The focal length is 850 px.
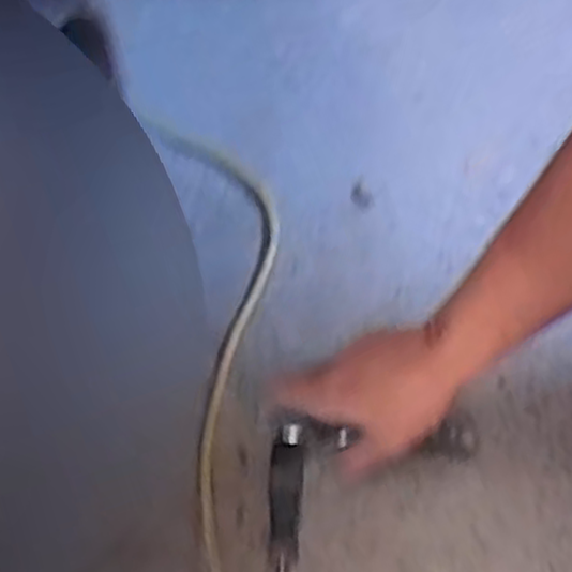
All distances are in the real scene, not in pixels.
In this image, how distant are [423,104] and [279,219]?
0.304m

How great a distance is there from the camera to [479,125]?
0.988 metres

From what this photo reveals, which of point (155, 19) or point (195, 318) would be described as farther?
point (155, 19)

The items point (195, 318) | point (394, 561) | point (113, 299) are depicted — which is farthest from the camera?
point (195, 318)

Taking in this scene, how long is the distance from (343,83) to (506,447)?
568 mm

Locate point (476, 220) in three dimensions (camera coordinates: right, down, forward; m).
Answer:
(0.189, -0.065, 0.828)

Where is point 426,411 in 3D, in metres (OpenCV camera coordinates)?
(0.090, 0.080, 0.537)

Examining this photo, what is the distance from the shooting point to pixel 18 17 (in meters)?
0.420

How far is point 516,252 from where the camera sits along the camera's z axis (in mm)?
462

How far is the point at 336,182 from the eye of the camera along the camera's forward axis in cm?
86.9

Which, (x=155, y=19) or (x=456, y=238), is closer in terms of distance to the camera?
(x=456, y=238)

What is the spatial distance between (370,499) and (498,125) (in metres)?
0.535

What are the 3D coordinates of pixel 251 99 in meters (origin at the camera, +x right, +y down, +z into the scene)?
(-0.040, -0.220, 0.988)

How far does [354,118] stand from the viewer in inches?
39.38

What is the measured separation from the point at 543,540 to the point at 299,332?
273 mm

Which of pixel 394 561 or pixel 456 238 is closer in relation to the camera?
pixel 394 561

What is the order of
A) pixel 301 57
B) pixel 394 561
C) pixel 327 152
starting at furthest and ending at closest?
1. pixel 301 57
2. pixel 327 152
3. pixel 394 561

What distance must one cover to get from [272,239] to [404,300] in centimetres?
13.9

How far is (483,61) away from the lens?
1091mm

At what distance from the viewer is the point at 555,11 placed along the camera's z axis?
113.8 cm

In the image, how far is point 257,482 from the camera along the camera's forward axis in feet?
2.054

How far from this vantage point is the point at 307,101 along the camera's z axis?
102.1 cm

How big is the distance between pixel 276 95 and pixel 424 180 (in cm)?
23.4
